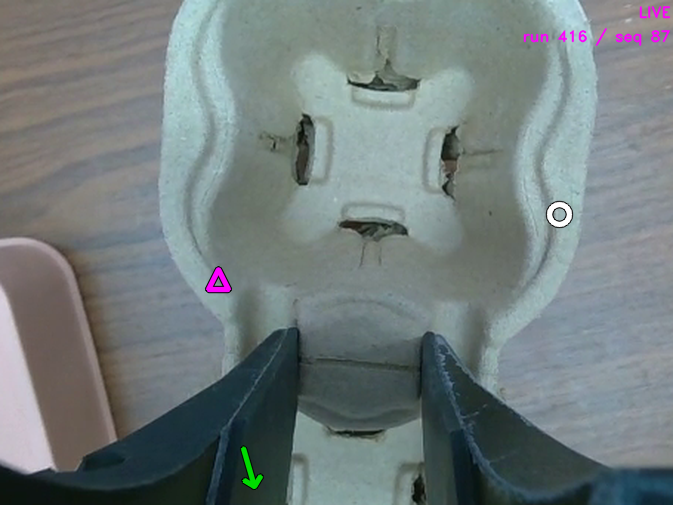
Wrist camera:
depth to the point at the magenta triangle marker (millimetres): 144
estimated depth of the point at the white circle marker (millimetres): 135
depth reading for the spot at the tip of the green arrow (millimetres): 95
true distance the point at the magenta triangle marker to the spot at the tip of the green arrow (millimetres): 60
